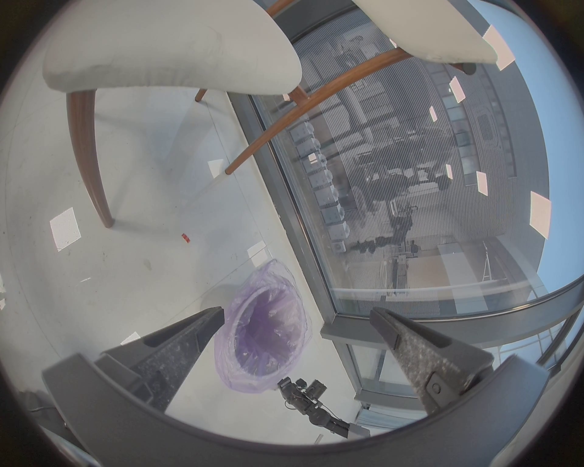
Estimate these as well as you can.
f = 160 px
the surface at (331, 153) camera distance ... 570 mm
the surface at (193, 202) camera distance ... 455 mm
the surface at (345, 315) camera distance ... 880 mm
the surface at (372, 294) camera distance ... 745 mm
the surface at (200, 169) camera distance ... 482 mm
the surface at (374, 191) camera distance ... 553 mm
